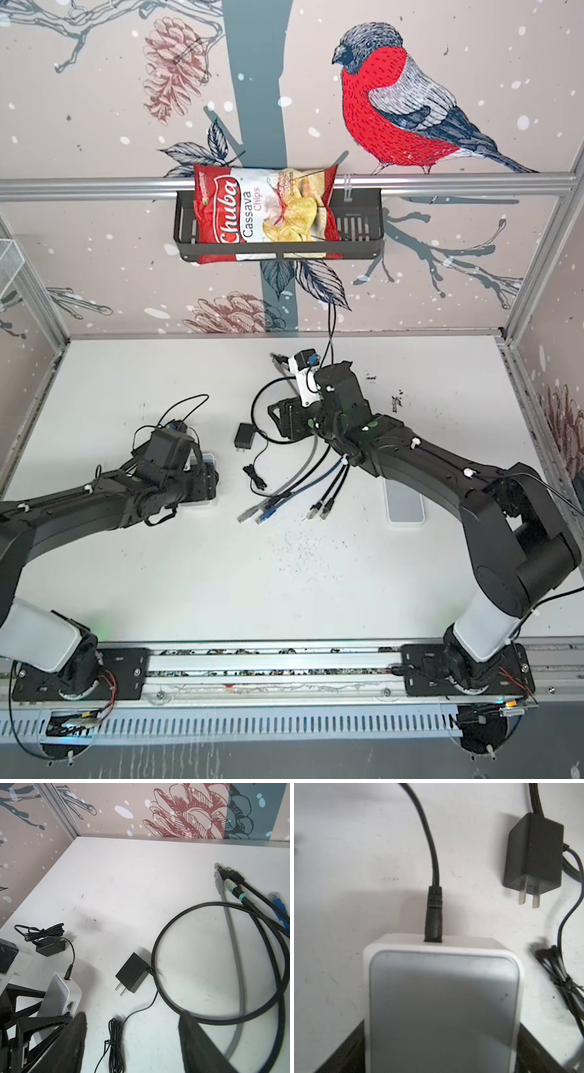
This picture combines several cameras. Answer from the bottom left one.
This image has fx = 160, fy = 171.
How far from the camera would you say the black cube-shaped wall adapter at column 132, row 976 is?
a: 0.120 metres
b: 0.082 metres
c: 0.176 metres
d: 0.257 metres
d

is it lined up with the black cube-shaped wall adapter at column 132, row 976 within 0.04 metres or not
a: Yes
b: No
b

